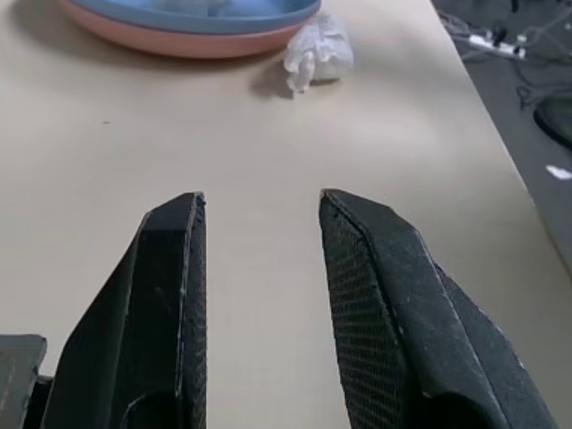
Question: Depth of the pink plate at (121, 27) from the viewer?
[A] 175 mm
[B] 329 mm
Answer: B

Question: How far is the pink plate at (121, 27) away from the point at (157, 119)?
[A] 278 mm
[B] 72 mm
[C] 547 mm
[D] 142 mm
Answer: B

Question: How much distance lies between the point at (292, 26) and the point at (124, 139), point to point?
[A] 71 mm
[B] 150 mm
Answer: B

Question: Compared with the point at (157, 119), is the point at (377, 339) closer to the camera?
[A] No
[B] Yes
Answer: B

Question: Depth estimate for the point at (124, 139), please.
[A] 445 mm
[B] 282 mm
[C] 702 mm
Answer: B

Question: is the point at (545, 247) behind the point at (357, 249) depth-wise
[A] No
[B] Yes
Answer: B

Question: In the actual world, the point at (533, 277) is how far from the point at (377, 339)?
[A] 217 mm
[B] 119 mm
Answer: A

